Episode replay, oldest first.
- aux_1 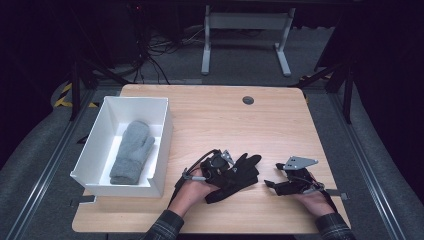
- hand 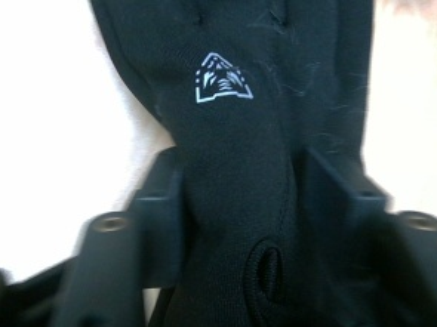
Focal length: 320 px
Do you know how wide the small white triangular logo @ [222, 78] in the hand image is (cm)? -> 1.4 cm.
